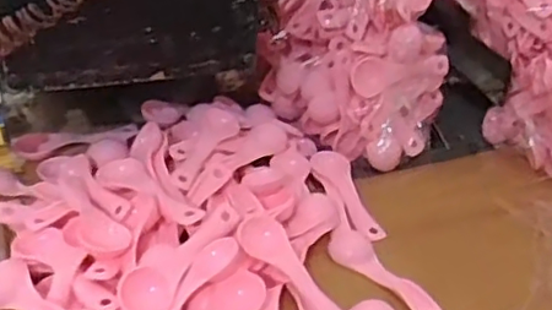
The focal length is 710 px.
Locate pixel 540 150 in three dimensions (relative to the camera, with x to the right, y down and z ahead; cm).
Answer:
(25.9, -0.4, 68.0)

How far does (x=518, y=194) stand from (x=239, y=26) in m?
0.295

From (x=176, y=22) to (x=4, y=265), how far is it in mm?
222

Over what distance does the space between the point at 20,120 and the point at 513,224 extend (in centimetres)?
49.0

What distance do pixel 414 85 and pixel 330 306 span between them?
0.887 feet

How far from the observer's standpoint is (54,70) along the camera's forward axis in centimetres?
55.6

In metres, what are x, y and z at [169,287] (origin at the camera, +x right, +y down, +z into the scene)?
(-0.071, 0.088, 0.487)

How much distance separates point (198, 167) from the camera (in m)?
0.608

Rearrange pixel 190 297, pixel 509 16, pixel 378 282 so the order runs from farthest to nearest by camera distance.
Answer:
pixel 509 16, pixel 378 282, pixel 190 297

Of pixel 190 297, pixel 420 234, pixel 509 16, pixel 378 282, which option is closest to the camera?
pixel 190 297

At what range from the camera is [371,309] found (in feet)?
1.674

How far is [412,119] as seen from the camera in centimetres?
67.9

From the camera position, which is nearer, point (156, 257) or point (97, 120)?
point (156, 257)

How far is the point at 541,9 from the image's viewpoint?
657 mm

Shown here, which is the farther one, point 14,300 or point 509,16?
point 509,16

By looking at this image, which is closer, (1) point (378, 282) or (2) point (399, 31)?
(1) point (378, 282)

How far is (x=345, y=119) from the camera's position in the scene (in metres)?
0.664

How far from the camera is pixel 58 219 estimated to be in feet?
1.821

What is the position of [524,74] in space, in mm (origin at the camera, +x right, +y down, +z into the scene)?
(241, -78, 669)

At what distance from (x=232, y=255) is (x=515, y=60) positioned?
1.187 feet

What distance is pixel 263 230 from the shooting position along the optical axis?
0.530 meters

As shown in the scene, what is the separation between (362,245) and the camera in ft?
1.899

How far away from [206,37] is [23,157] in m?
0.214
